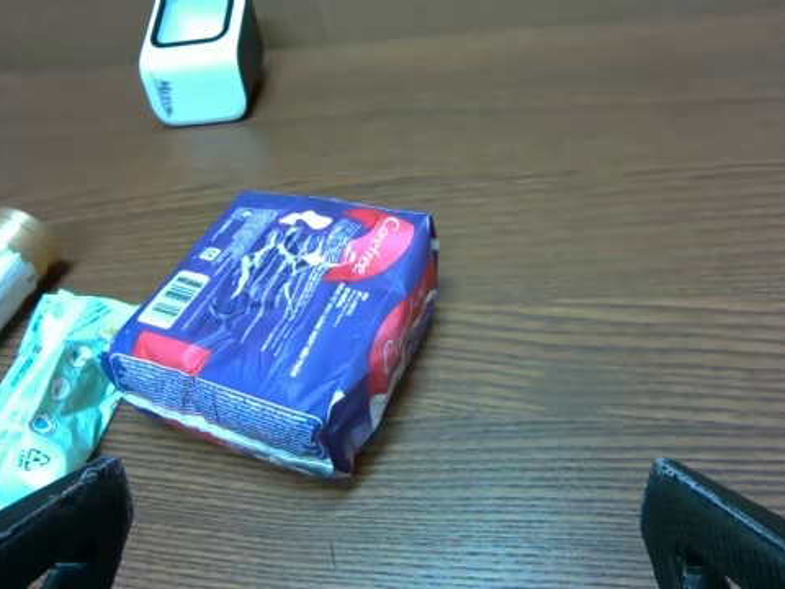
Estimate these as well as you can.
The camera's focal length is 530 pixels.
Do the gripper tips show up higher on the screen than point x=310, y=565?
Yes.

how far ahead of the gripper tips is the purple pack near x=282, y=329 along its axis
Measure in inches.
Around 4.9 in to go.

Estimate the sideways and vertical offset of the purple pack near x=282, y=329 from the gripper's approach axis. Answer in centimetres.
Shift 4.3 cm left and 3.5 cm down.

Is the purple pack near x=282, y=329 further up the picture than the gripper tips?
Yes.

